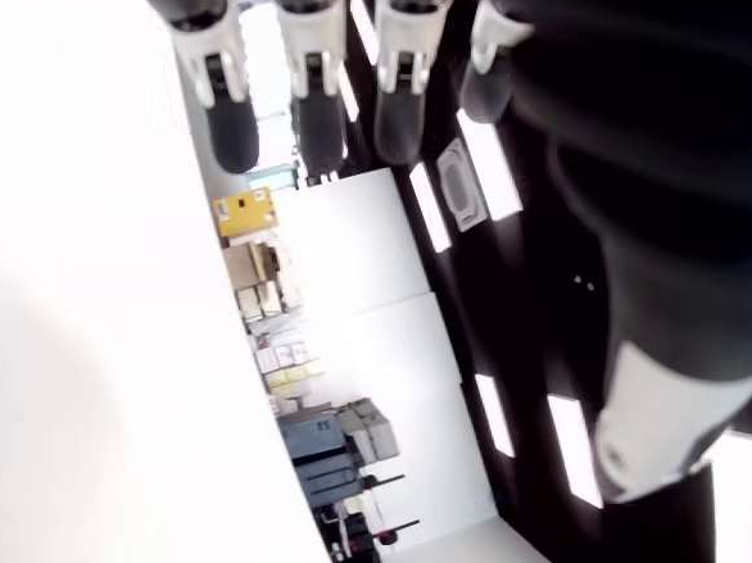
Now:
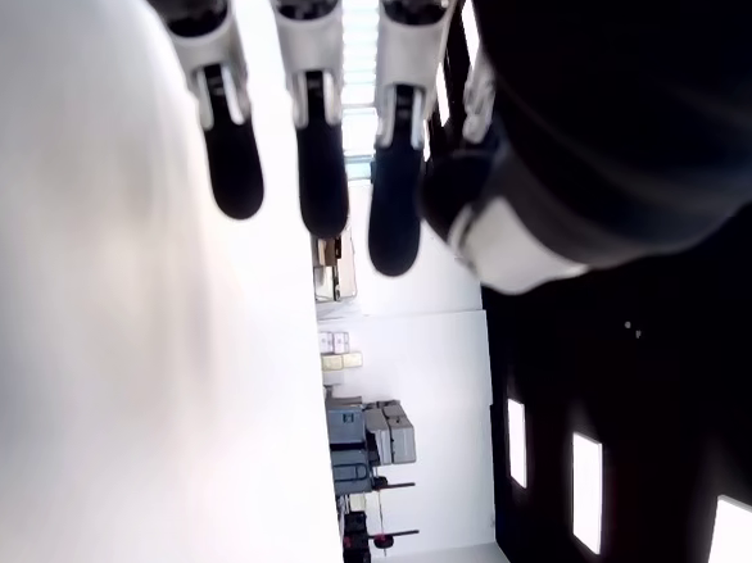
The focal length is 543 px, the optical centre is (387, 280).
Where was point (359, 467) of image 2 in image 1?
[346, 471]
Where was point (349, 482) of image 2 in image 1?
[339, 488]
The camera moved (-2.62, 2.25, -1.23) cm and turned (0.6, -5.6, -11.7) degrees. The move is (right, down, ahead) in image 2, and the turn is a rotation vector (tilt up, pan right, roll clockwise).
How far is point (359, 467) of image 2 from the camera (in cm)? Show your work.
Same point in image 1: (346, 471)
Lens distortion: too large to triangulate
Estimated depth ≈ 432.5 cm
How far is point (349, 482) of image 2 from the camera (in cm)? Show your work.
Same point in image 1: (339, 488)
Lens distortion: too large to triangulate
Estimated depth ≈ 433.0 cm
